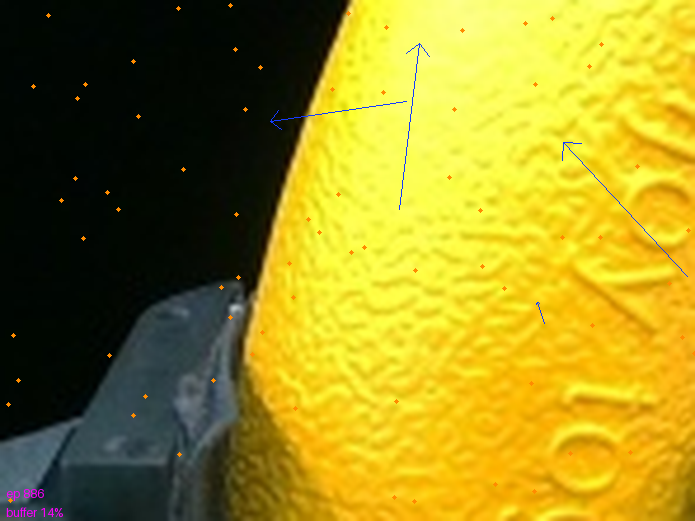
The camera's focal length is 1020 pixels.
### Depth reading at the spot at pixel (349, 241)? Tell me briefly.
Around 3.0 inches.

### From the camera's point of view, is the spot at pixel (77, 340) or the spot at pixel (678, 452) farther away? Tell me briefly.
the spot at pixel (77, 340)

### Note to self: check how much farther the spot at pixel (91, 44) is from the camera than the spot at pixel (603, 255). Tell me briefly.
Just about 36.9 inches.

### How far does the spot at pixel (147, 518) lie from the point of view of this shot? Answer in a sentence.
The depth is 2.9 inches.

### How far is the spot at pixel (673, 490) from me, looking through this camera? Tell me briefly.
Maybe 3.1 inches.

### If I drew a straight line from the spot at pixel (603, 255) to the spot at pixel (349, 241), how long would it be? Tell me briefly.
About 0.7 inches, straight-line.

